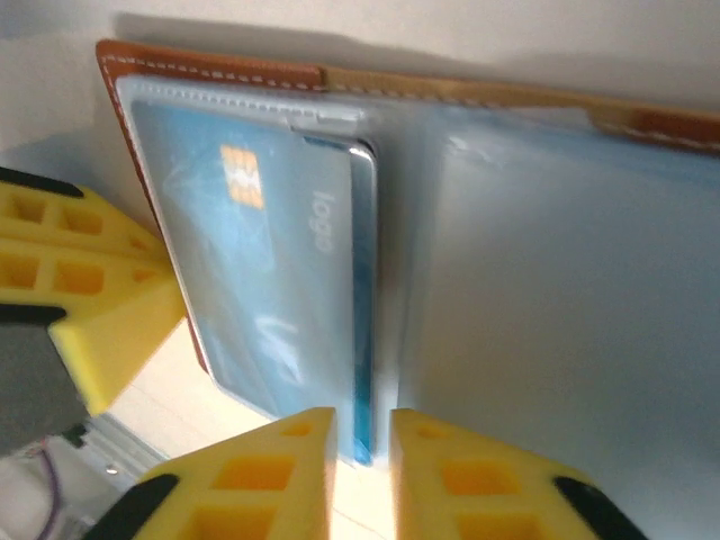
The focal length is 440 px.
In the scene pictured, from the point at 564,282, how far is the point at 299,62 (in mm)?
57

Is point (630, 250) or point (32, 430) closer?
point (630, 250)

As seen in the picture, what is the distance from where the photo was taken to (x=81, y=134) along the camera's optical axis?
0.400 feet

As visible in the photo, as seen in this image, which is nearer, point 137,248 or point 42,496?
point 137,248

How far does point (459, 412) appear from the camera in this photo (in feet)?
0.301

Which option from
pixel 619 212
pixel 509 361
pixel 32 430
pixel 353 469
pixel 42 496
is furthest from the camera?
pixel 42 496

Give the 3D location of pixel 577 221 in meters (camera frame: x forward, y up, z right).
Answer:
(0.063, 0.007, 0.031)

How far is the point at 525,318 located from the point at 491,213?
0.068 feet

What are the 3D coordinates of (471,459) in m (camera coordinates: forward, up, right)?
(0.070, -0.030, 0.018)

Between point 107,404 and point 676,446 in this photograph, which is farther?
point 107,404

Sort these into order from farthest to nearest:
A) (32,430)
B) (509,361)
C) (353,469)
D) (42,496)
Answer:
(42,496), (353,469), (32,430), (509,361)

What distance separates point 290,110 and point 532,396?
0.067 m

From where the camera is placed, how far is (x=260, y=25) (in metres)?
0.076

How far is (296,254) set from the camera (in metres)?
0.083

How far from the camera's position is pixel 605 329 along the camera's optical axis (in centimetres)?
7.0

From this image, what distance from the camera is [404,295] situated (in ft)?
0.277

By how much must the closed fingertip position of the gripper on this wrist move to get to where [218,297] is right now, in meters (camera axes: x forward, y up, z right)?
(0.013, 0.027, -0.035)

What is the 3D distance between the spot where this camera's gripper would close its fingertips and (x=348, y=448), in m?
0.021

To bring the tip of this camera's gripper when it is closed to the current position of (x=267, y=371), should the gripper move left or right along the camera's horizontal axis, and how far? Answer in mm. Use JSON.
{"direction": "left", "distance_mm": 24}

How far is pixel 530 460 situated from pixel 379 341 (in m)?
0.036

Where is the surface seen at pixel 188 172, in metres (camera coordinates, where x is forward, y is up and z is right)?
(0.087, 0.019, -0.034)

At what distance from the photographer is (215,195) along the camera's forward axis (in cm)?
8.6

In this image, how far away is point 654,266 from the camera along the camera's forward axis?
0.062 meters

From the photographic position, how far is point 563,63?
5.7cm

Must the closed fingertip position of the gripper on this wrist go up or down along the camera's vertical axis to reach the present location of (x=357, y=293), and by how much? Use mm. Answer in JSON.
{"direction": "up", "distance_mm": 29}

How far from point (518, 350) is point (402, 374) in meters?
0.026

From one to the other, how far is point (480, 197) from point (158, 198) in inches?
2.77
